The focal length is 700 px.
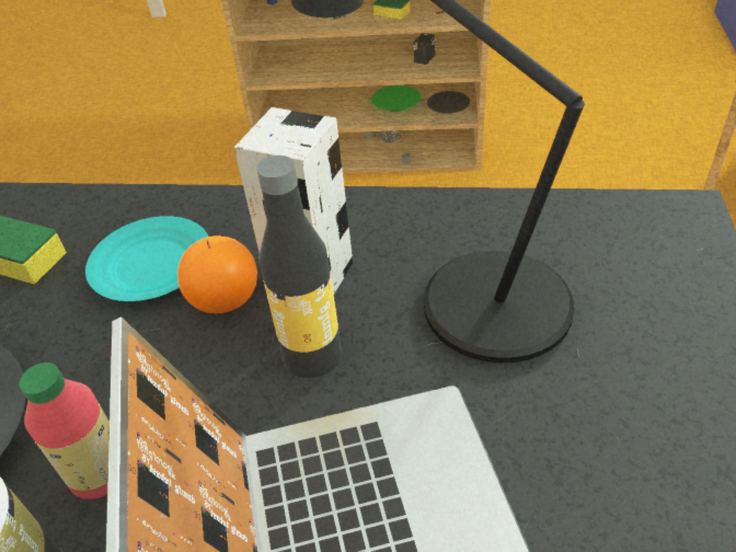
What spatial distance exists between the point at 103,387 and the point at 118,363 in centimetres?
25.2

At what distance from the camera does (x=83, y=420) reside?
1.792ft

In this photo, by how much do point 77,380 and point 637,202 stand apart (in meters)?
0.662

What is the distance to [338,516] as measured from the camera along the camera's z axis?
1.848 feet

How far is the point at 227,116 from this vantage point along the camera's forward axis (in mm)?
2833

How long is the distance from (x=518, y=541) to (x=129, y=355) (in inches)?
12.79

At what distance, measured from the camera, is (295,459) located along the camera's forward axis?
0.605 metres

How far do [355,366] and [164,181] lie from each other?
6.678ft

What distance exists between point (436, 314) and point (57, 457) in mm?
370

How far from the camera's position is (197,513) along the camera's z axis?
47.3cm

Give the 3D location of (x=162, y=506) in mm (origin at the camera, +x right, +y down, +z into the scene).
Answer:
(-129, 145, 433)

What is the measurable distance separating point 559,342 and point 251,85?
1.818 metres

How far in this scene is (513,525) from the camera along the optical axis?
21.66 inches

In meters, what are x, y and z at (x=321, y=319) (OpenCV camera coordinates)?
(-0.043, 0.039, 0.633)

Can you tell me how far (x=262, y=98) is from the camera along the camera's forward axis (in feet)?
8.202

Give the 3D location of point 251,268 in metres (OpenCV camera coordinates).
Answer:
(-0.123, -0.007, 0.727)

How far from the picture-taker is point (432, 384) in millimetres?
667

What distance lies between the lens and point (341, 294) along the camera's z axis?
0.763 m
